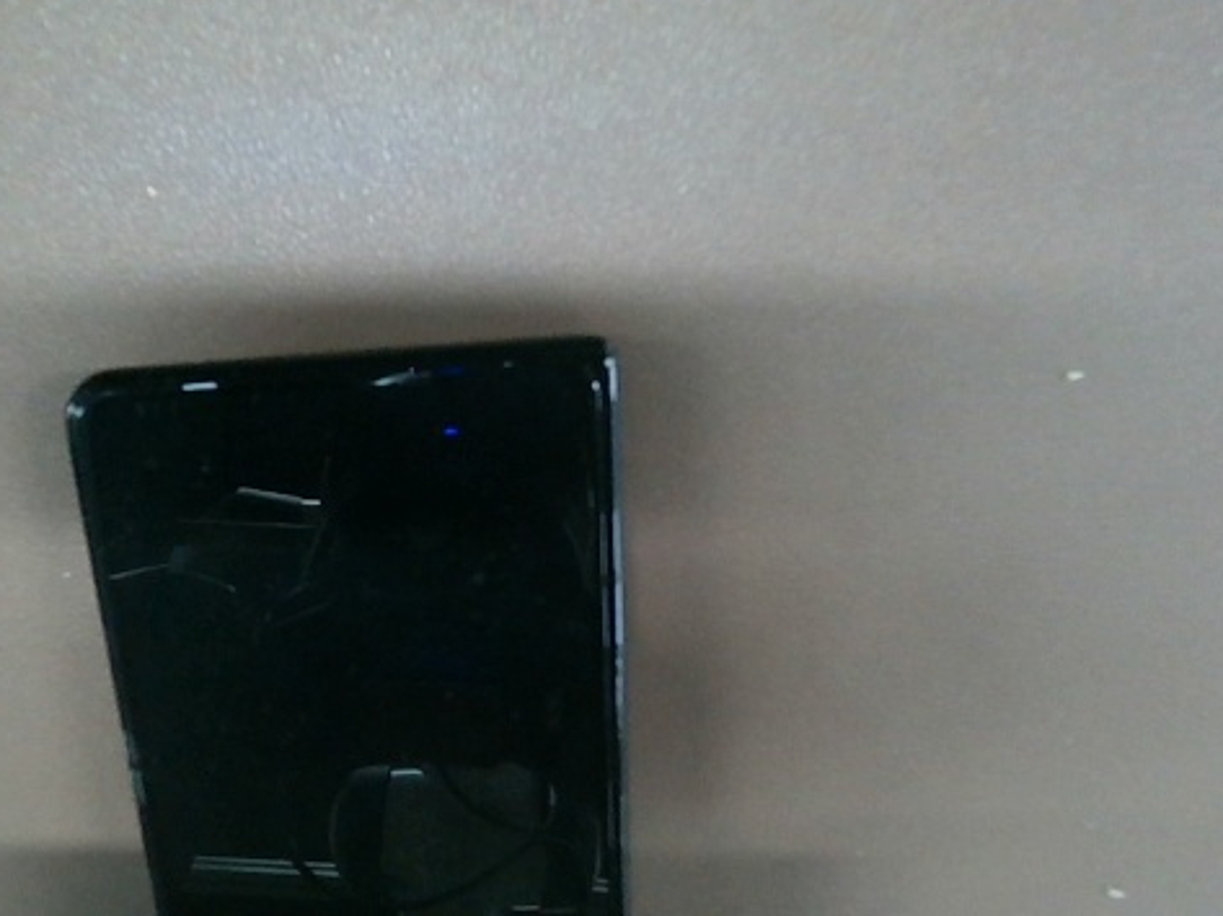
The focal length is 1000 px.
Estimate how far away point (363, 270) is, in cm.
13.0
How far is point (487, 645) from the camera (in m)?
0.127
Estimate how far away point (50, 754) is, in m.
0.152
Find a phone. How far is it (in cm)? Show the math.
Pixel: (355, 552)
Opposite edges: (132, 781), (621, 771)
Apparent span = √((621 - 132)² + (781 - 771)²) = 489 px
Real span ≈ 6.6 cm
Depth = focal length · real span / apparent span = 1000 · 6.6 / 489 = 13.5 cm
